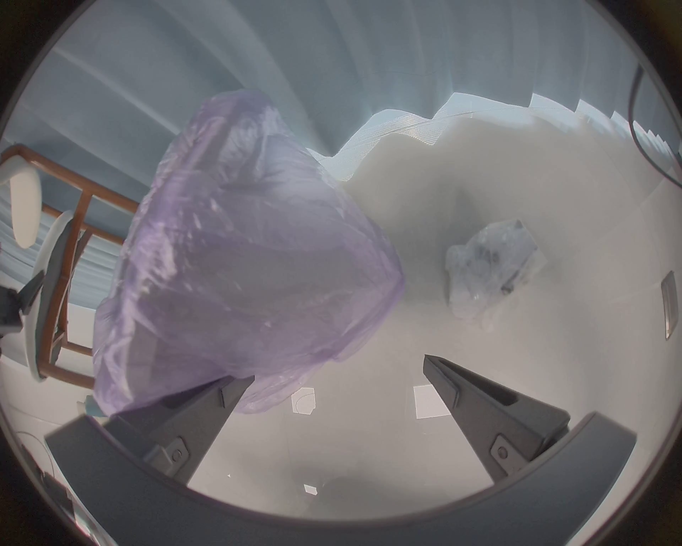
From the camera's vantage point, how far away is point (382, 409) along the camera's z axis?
0.686ft

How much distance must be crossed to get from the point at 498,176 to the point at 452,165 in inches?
3.15

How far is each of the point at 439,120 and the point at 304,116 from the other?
0.944 ft

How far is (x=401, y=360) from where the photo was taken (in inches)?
8.67

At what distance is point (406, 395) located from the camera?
20.4 cm

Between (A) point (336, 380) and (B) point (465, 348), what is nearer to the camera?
(B) point (465, 348)

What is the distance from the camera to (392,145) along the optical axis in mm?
326

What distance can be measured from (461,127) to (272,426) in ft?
2.243

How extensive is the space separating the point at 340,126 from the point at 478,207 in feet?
0.942

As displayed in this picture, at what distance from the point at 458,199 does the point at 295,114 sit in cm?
29.6

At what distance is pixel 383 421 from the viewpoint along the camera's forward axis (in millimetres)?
203

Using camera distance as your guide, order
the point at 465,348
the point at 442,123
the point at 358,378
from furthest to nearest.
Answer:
the point at 442,123 → the point at 358,378 → the point at 465,348

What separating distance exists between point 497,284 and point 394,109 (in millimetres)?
405

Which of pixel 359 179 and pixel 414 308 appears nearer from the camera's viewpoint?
pixel 414 308

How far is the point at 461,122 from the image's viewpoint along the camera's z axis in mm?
273

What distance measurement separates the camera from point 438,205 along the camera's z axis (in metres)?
0.254

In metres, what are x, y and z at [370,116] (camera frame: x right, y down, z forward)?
(0.066, -0.345, 0.325)

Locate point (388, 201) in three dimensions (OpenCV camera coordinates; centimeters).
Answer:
(8.1, -12.3, 29.3)

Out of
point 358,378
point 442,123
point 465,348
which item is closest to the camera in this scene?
point 465,348

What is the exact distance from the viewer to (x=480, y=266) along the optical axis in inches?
6.41

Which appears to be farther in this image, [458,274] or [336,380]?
[336,380]

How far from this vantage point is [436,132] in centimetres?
29.2

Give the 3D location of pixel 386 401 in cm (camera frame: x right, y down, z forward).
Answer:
(6.1, 17.0, 21.1)
